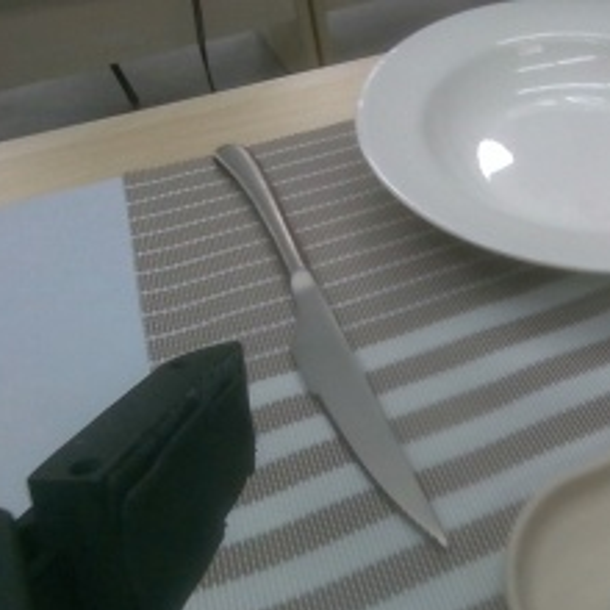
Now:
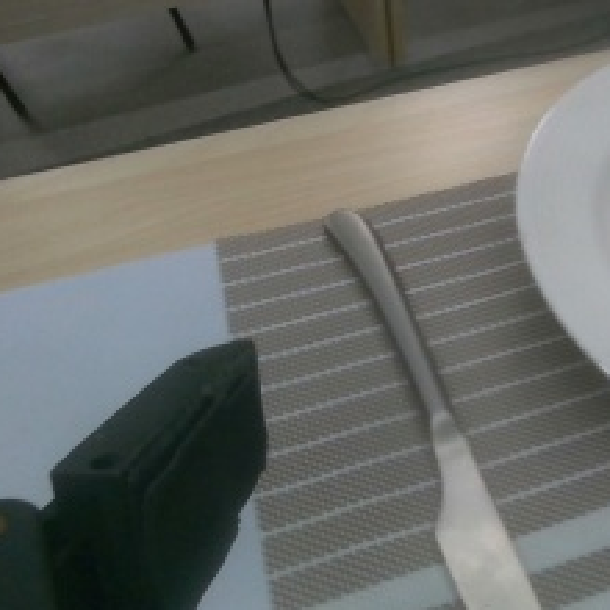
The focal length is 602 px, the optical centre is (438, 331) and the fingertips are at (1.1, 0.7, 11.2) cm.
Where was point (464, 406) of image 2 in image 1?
[321, 269]
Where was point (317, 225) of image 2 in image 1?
[209, 160]
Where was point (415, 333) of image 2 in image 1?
[285, 224]
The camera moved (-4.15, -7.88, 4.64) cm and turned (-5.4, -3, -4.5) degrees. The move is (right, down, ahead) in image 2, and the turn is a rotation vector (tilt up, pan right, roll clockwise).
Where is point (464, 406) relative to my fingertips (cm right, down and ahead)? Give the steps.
Match in image 1: (321, 269)
Lens distortion: small
With the camera's turn undone = (321, 269) rotated by (5.4, 3, 4.5) degrees = (359, 204)
Disparity in y = 204 - 406 = -202 px
Pixels from centre = 204 - 331 = -127 px
Depth = (focal length · move down - pixels from centre · move ahead) / disparity = (602 · (-7.88) - (-127) · 4.64) / (-202) = (-4743.76 - (-589.28)) / (-202) = -4154.48 / (-202) = 20.6 cm
Right of the camera = (x - centre x) · depth / focal length = (464 - 438) · 20.6 / 602 = 0.9 cm
Down from the camera = (y - centre y) · depth / focal length = (406 - 331) · 20.6 / 602 = 2.6 cm
From the fingertips = (right, down, depth) - fingertips = (0.9, 2.6, 20.6) - (1.1, 0.7, 11.2) = (-0.2, 1.9, 9.4) cm
Between the fingers? no
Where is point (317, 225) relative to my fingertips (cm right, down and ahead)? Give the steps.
Match in image 1: (209, 160)
Lens distortion: small
With the camera's turn undone = (209, 160) rotated by (5.4, 3, 4.5) degrees = (254, 84)
Disparity in y = 84 - 225 = -141 px
Pixels from centre = 84 - 331 = -247 px
Depth = (focal length · move down - pixels from centre · move ahead) / disparity = (602 · (-7.88) - (-247) · 4.64) / (-141) = (-4743.76 - (-1146.08)) / (-141) = -3597.68 / (-141) = 25.5 cm
Right of the camera = (x - centre x) · depth / focal length = (317 - 438) · 25.5 / 602 = -5.1 cm
Down from the camera = (y - centre y) · depth / focal length = (225 - 331) · 25.5 / 602 = -4.5 cm
From the fingertips = (right, down, depth) - fingertips = (-5.1, -4.5, 25.5) - (1.1, 0.7, 11.2) = (-6.2, -5.2, 14.3) cm
Between the fingers? no
